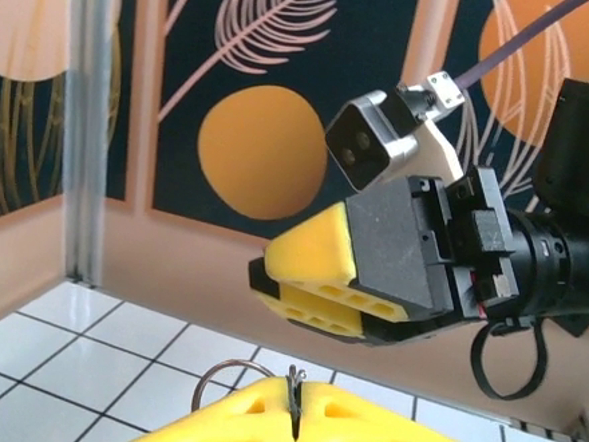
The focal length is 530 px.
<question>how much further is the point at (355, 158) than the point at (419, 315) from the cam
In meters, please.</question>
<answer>0.074 m</answer>
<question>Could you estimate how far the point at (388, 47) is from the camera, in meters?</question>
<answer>0.616 m</answer>
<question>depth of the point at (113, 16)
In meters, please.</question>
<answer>0.690 m</answer>
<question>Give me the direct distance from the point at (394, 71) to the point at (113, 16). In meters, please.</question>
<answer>0.375 m</answer>
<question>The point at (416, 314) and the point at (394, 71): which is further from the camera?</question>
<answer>The point at (394, 71)</answer>
